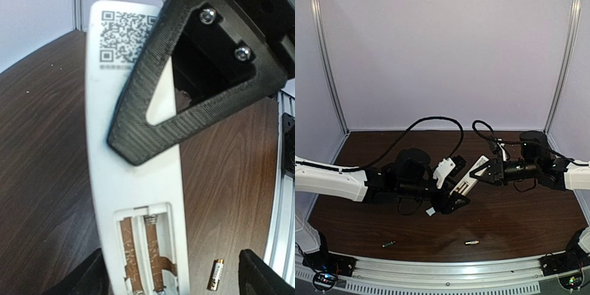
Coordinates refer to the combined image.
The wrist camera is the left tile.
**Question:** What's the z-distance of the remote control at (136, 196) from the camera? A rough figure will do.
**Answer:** From the lens, the remote control at (136, 196) is about 3 inches away.

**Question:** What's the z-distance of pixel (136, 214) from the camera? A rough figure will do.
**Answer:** From the lens, pixel (136, 214) is about 3 inches away.

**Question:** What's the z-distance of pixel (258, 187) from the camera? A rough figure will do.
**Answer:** From the lens, pixel (258, 187) is about 12 inches away.

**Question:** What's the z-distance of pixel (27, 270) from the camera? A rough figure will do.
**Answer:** From the lens, pixel (27, 270) is about 8 inches away.

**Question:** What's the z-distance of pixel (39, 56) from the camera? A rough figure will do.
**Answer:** From the lens, pixel (39, 56) is about 20 inches away.

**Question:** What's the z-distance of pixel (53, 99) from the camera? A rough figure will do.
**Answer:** From the lens, pixel (53, 99) is about 16 inches away.

